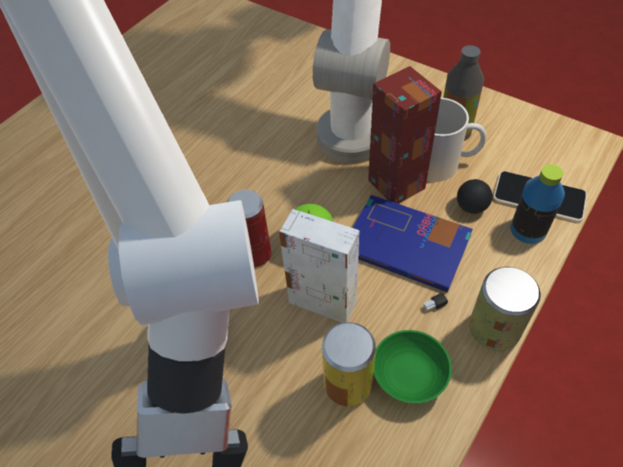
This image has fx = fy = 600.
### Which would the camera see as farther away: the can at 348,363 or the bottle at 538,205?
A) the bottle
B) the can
A

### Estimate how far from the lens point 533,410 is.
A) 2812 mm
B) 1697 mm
B

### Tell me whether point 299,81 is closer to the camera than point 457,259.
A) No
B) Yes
A

